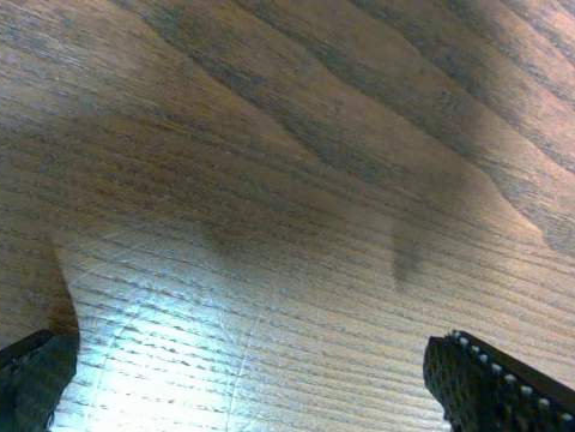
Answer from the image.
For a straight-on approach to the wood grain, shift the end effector 1.7 cm to the right and 3.6 cm up.
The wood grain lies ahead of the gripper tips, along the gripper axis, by 2.5 cm.
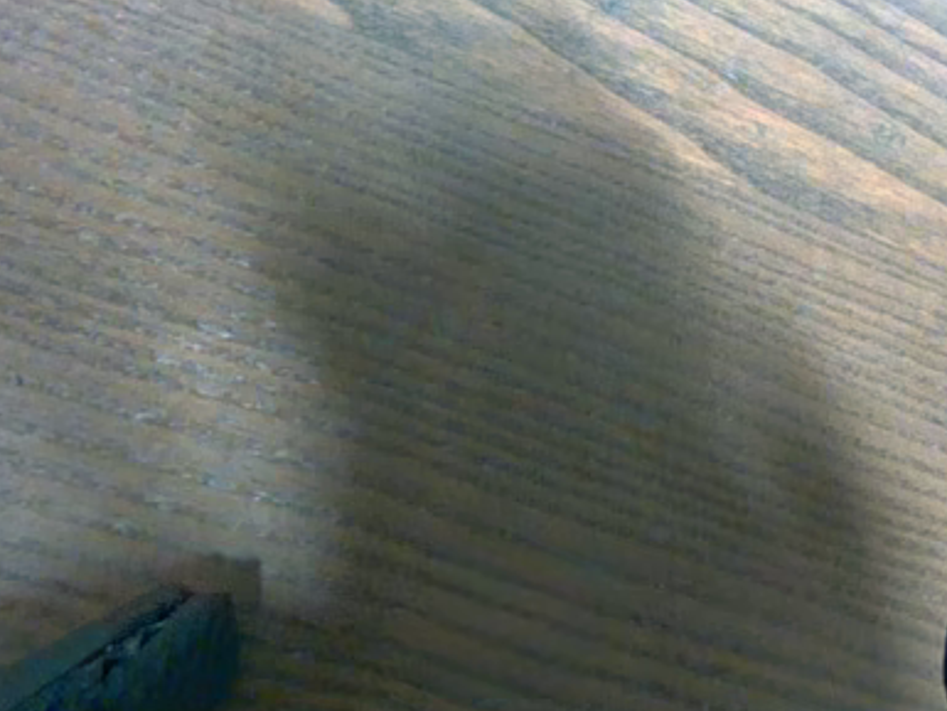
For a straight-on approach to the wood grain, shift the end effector 1.4 cm to the right and 2.2 cm up.
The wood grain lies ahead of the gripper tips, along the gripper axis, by 6.0 cm.
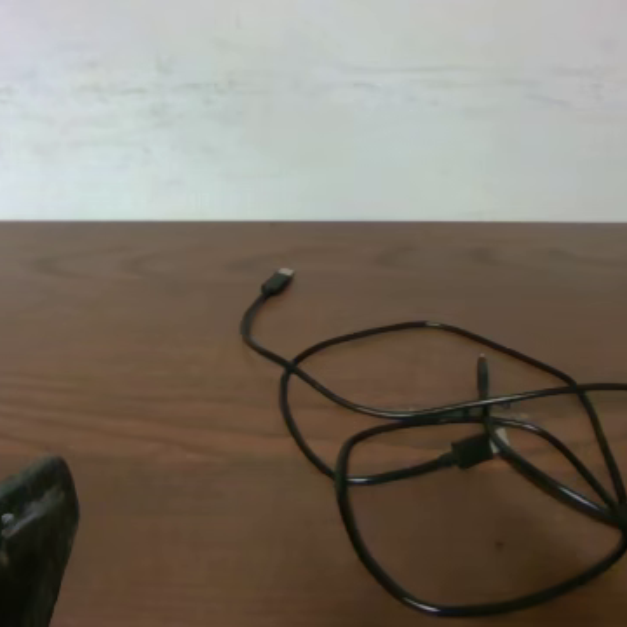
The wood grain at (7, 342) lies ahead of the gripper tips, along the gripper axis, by 30.8 cm.
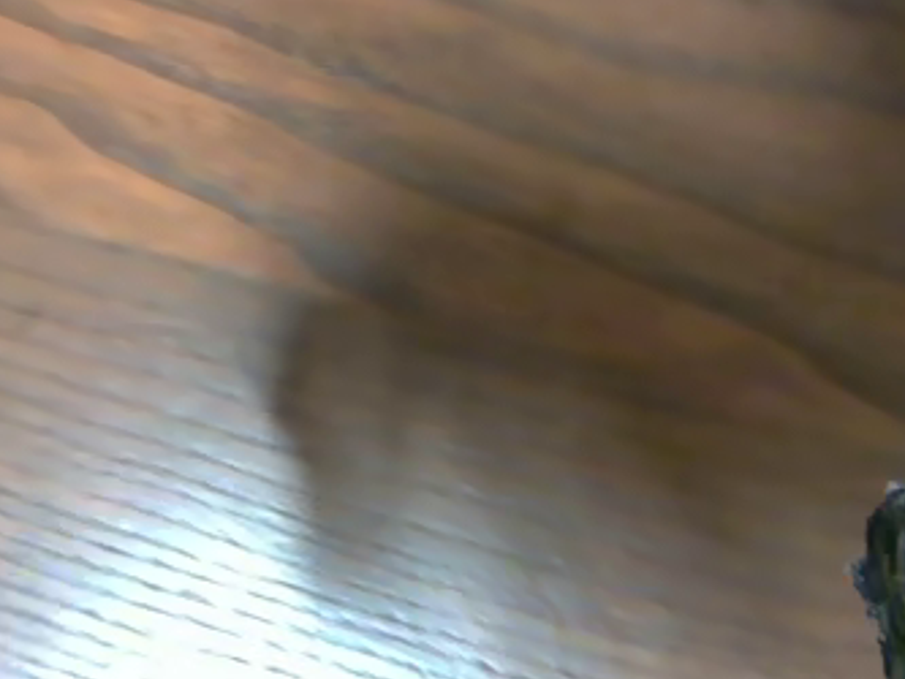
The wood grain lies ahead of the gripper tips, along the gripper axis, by 7.1 cm.
